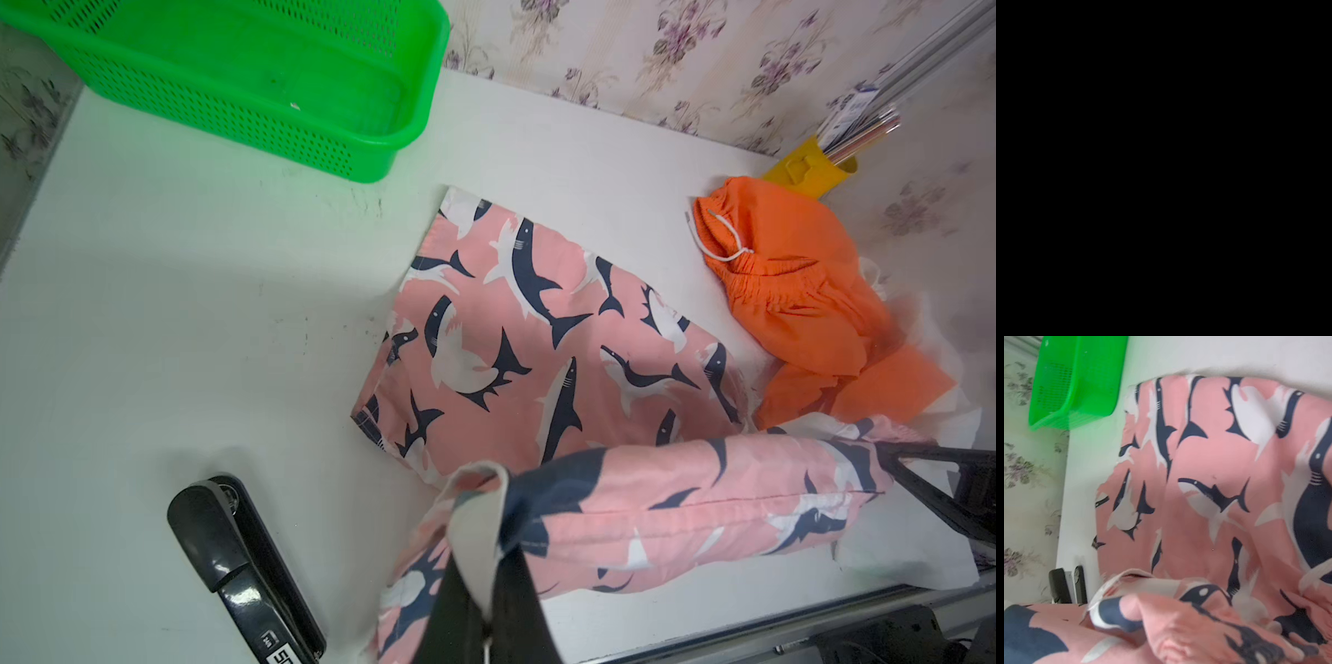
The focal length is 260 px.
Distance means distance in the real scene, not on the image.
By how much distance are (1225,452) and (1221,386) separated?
0.074m

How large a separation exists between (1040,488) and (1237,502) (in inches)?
27.19

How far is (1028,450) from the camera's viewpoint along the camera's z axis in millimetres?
807

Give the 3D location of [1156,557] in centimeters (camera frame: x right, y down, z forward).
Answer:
(-1.3, 7.3, 35.3)

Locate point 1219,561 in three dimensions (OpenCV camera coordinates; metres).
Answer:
(0.056, 0.062, 0.272)

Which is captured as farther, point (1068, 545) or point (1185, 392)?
point (1068, 545)

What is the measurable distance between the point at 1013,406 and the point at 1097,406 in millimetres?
370

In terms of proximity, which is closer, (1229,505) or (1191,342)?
(1229,505)

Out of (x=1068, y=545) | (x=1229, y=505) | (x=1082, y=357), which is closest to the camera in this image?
(x=1229, y=505)

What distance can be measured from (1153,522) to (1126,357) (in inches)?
13.78

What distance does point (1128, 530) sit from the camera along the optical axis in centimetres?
43.2

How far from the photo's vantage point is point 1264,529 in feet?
0.769

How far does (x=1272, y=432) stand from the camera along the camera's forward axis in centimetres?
24.7

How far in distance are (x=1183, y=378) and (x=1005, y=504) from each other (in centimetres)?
61.4

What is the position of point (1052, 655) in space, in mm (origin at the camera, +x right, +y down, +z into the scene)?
(-48, 62, 113)

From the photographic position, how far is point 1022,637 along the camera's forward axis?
12.5cm

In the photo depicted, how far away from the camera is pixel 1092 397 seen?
550 mm

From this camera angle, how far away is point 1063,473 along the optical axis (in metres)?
0.848

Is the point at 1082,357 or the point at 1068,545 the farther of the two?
the point at 1068,545

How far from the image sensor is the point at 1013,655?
0.122 metres

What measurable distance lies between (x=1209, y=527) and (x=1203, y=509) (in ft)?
0.076

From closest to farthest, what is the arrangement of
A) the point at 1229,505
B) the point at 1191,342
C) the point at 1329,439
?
the point at 1329,439 < the point at 1229,505 < the point at 1191,342

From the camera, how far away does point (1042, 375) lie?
0.798 meters
